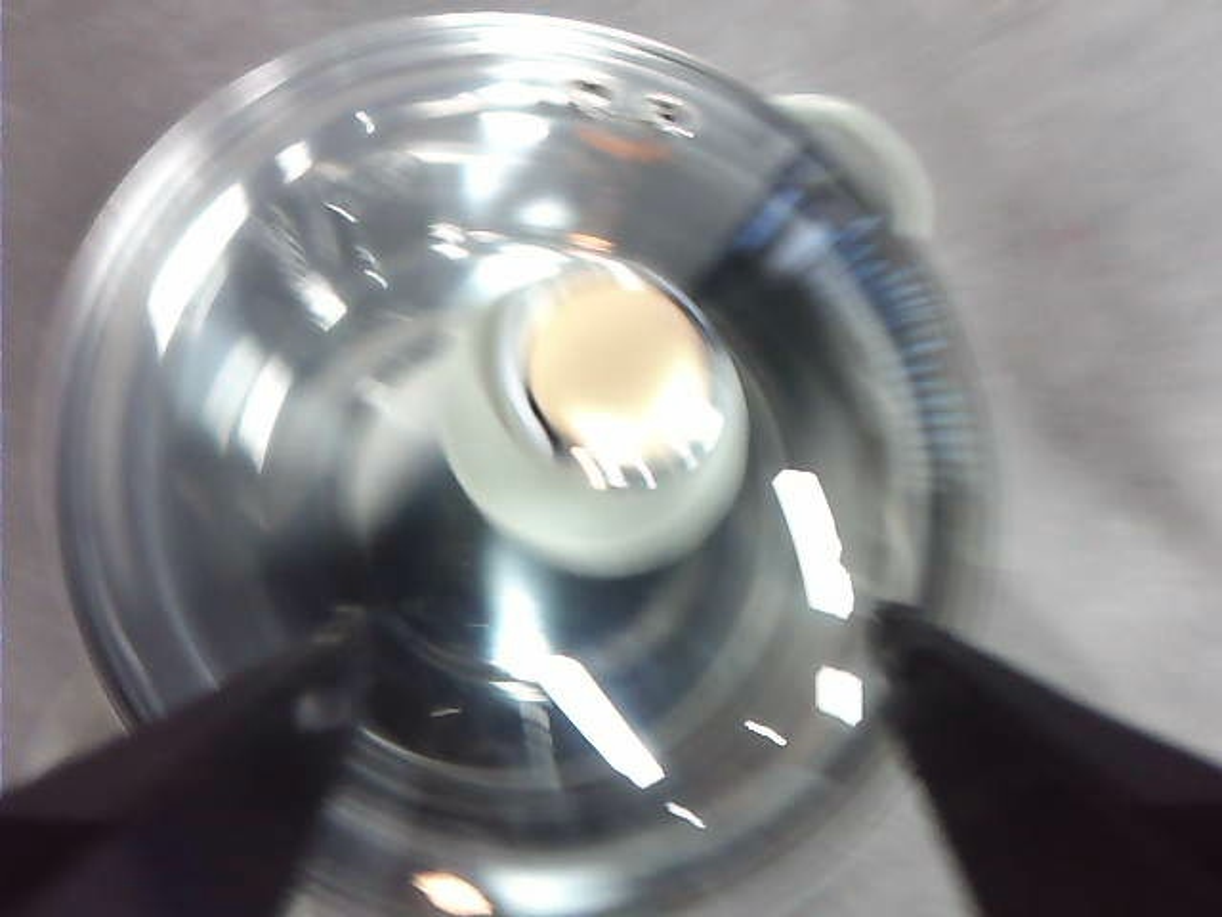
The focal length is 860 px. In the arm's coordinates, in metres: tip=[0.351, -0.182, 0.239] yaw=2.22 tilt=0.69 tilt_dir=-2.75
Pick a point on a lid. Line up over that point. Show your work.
Lid: pixel (493, 342)
Going straight down, the gripper lands at: (522, 689)
Error right in the picture ≈ -0.020 m
Error up in the picture ≈ 0.061 m
Picture right, in the arm's axes = (cos(yaw), sin(yaw)) = (cos(2.22), sin(2.22)) = (-0.605, 0.797)
Picture up, in the arm's axes = (-sin(yaw), cos(yaw)) = (-0.797, -0.605)
Move = error right × picture right + error up × picture up = -0.020 × (-0.605, 0.797) + 0.061 × (-0.797, -0.605) = (-0.037, -0.053) m
New position = tip + move = (0.351, -0.182) + (-0.037, -0.053) = (0.314, -0.235) m
Length of the move = √((-0.037)² + (-0.053)²) = 0.065 m
Lined up to begin with (within 0.02 m)? 0.065 ≥ 0.02, so no
